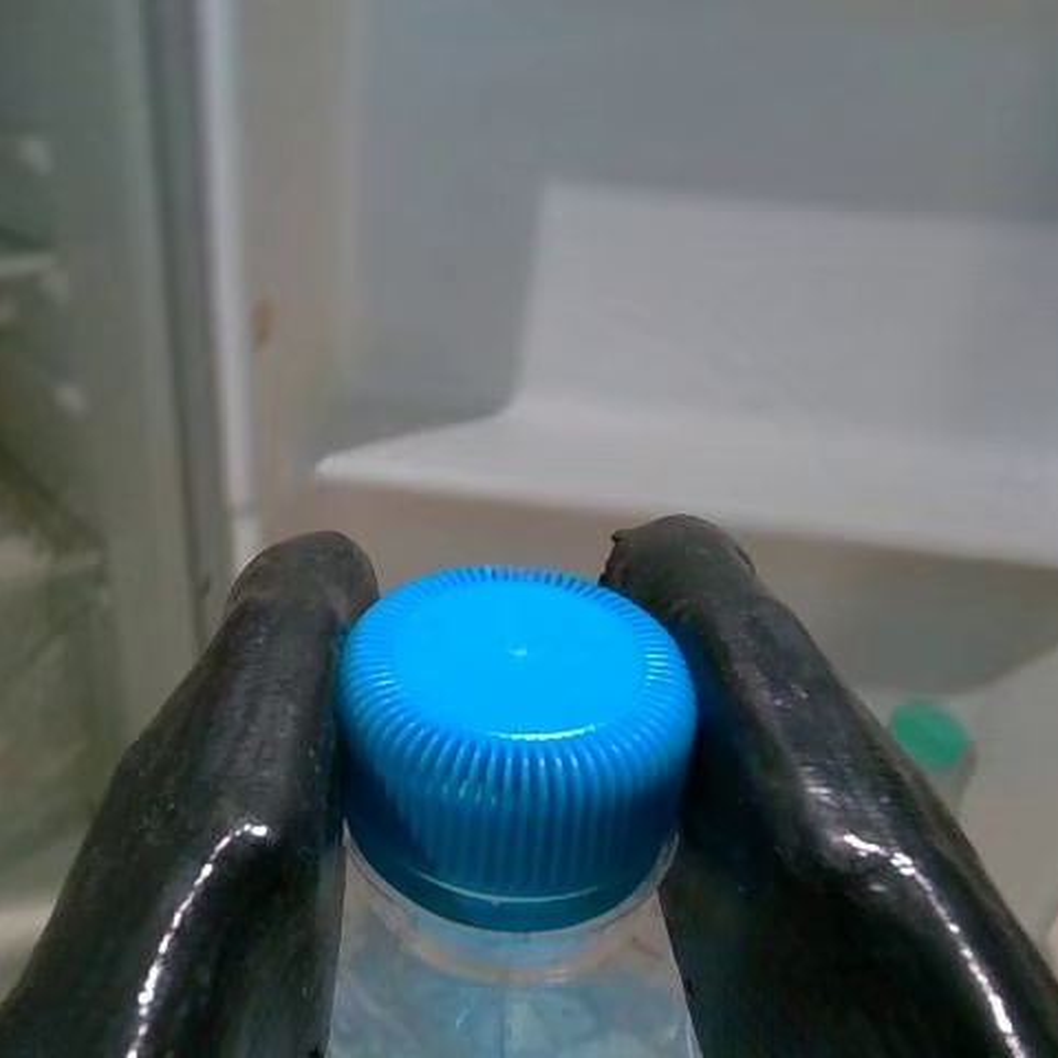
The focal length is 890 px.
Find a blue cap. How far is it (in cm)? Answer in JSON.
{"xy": [516, 706], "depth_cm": 6.8}
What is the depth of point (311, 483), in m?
0.338
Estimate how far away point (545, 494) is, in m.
0.321
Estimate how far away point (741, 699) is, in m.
0.067
